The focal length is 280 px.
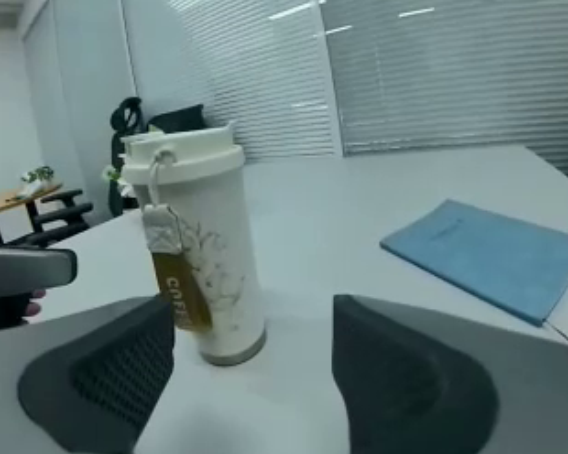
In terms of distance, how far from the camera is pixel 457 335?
67 mm

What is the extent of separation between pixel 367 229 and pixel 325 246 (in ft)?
0.256

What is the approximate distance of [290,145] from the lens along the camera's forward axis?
104.2 centimetres

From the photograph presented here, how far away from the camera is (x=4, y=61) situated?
1892mm

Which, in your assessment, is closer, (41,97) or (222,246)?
(222,246)

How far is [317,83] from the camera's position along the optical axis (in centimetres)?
88.7

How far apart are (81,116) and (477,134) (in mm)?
2482

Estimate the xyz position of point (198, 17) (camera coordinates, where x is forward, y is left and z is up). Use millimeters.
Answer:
(951, 364, 913)

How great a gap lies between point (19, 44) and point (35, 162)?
1.518m

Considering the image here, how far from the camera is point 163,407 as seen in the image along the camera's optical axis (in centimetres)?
20.3

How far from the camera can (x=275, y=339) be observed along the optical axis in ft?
0.876

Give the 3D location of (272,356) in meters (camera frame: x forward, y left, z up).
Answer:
(0.250, 0.009, -0.117)

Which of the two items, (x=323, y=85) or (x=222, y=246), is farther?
(x=323, y=85)

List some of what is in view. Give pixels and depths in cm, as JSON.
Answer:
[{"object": "cup", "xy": [200, 255], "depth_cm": 18.5}]

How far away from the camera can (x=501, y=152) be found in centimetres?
66.3

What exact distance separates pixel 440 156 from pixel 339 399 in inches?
29.52

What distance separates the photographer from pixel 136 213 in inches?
27.45

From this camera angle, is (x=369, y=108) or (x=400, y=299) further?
(x=369, y=108)
